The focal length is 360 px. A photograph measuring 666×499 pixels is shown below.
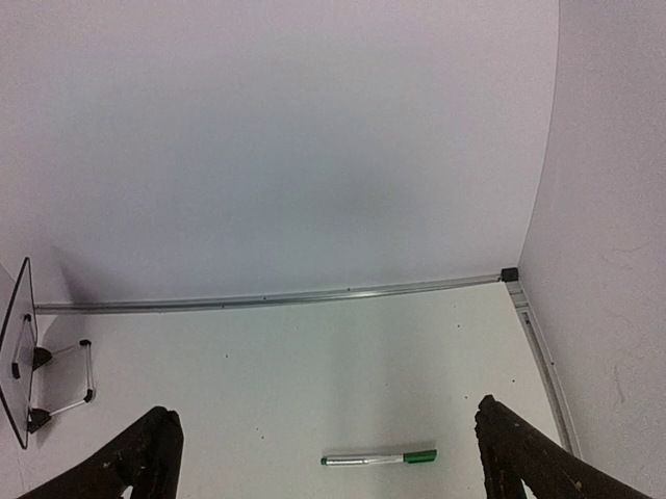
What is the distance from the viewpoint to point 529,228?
524 millimetres

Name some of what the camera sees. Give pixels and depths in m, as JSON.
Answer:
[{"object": "marker", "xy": [378, 460], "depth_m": 0.381}]

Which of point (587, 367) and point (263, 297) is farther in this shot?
point (263, 297)

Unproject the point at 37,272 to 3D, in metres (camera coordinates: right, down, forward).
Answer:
(-0.682, 0.051, 0.661)

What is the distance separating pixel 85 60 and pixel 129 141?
14.1 cm

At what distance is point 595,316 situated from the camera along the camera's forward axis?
33.9 cm

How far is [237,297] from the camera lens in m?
0.65

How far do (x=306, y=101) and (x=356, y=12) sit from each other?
127mm

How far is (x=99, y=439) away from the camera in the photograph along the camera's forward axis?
43.4 centimetres

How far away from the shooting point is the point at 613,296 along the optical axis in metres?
0.30

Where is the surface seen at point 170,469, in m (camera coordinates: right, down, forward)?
(-0.045, 0.063, 0.084)

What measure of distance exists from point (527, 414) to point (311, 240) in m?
0.41

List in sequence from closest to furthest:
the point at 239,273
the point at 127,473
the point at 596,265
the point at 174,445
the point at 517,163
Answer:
1. the point at 127,473
2. the point at 174,445
3. the point at 596,265
4. the point at 517,163
5. the point at 239,273

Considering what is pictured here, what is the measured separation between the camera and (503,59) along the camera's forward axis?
0.36 meters

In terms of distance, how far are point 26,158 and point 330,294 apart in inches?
23.88

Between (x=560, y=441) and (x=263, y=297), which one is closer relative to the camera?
(x=560, y=441)

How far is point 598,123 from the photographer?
0.30 meters

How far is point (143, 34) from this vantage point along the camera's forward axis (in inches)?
13.99
